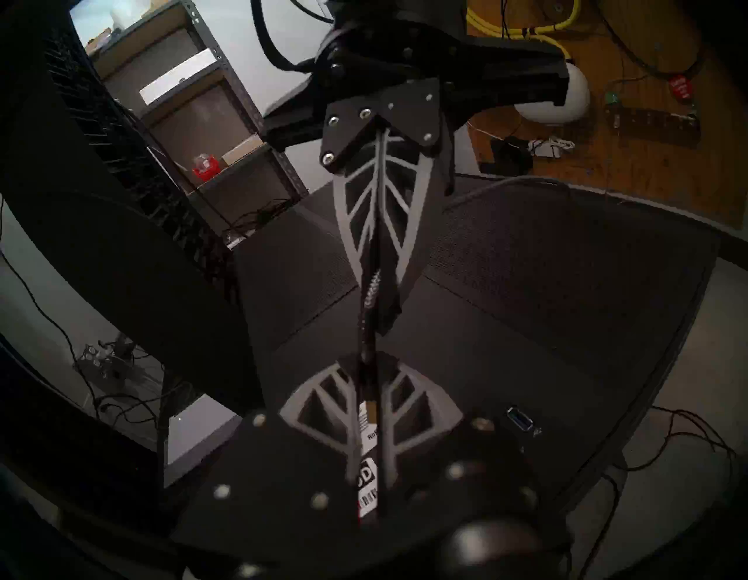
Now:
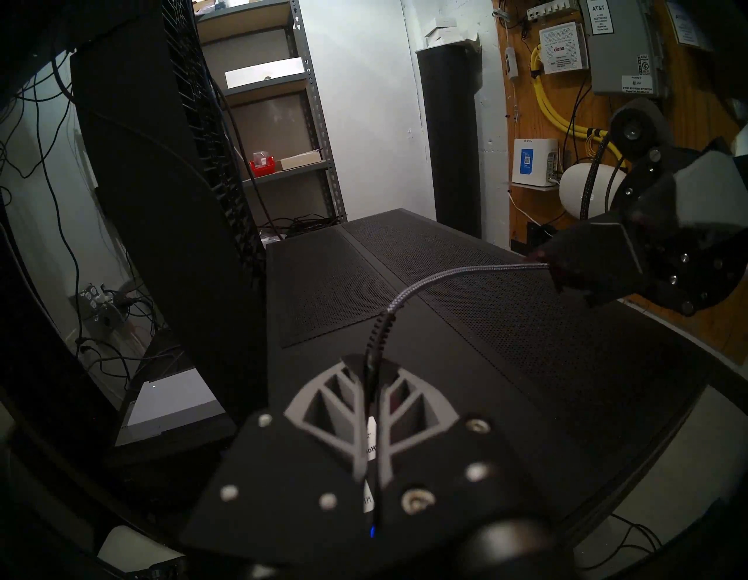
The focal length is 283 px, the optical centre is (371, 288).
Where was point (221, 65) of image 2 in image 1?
[135, 85]
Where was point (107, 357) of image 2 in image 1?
[129, 407]
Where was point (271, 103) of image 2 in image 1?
[195, 103]
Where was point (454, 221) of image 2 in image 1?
hidden
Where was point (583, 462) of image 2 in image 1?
[605, 391]
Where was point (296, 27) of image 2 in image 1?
[195, 21]
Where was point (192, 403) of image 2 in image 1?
[218, 424]
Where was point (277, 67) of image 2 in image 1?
[188, 66]
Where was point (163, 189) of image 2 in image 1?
[103, 235]
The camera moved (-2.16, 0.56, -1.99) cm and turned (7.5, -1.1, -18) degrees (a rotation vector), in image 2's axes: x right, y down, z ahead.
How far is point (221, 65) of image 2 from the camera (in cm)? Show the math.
Match in image 1: (135, 85)
Lens distortion: too large to triangulate
Depth by eye ≈ 120.4 cm
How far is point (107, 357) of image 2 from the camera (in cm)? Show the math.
Match in image 1: (129, 407)
Lens distortion: too large to triangulate
Depth by eye ≈ 91.9 cm
